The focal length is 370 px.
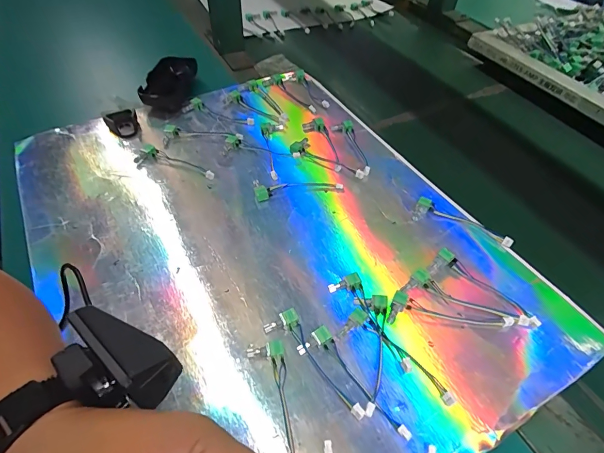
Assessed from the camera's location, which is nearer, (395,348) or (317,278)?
(395,348)

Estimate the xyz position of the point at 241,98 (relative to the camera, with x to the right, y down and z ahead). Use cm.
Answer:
(-8.0, -16.8, 48.1)

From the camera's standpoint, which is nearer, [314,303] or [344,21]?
[314,303]

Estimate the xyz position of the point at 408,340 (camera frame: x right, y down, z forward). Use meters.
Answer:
(0.082, 0.088, 0.281)

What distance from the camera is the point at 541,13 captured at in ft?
2.05

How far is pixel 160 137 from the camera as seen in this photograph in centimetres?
43.7

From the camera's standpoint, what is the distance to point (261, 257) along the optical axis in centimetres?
33.5

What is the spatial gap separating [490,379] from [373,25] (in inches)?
25.15

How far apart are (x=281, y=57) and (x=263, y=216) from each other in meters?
0.33

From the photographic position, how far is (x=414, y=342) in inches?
11.05

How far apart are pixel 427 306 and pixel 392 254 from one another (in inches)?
2.27

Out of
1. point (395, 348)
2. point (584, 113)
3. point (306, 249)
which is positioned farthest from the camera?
point (584, 113)

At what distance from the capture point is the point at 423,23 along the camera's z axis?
0.70 meters

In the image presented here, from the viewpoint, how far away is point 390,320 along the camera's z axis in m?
0.29

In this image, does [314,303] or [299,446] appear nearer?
[299,446]

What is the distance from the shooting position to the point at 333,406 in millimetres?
250

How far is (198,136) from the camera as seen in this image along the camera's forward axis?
443mm

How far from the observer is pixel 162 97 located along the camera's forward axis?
0.46 metres

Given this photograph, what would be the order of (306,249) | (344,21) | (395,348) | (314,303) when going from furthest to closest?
(344,21) → (306,249) → (314,303) → (395,348)

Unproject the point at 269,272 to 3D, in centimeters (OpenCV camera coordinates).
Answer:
(-2.9, 4.1, 32.5)

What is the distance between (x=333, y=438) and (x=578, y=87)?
0.57 metres

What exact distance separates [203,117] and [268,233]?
20.6 cm

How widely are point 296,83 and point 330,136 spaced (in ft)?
0.39
